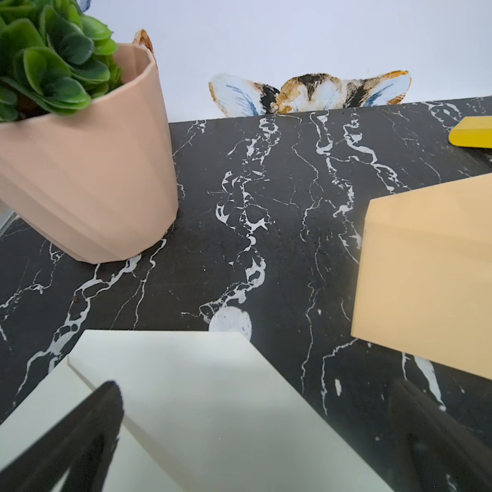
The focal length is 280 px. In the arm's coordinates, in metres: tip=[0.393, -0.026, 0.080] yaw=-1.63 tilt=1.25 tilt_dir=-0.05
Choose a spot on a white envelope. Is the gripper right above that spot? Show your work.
White envelope: pixel (221, 427)
Going straight down, the gripper lands at: (264, 443)
Error right in the picture ≈ -0.023 m
Error up in the picture ≈ 0.008 m
Picture right, in the arm's axes = (cos(yaw), sin(yaw)) = (cos(-1.63), sin(-1.63)) = (-0.059, -0.998)
Picture up, in the arm's axes = (-sin(yaw), cos(yaw)) = (0.998, -0.059)
Move = error right × picture right + error up × picture up = -0.023 × (-0.059, -0.998) + 0.008 × (0.998, -0.059) = (0.009, 0.022) m
New position = tip + move = (0.393, -0.026) + (0.009, 0.022) = (0.402, -0.004) m
Length of the move = √(0.009² + 0.022²) = 0.024 m
Lined up (within 0.02 m)? 0.024 ≥ 0.02, so no
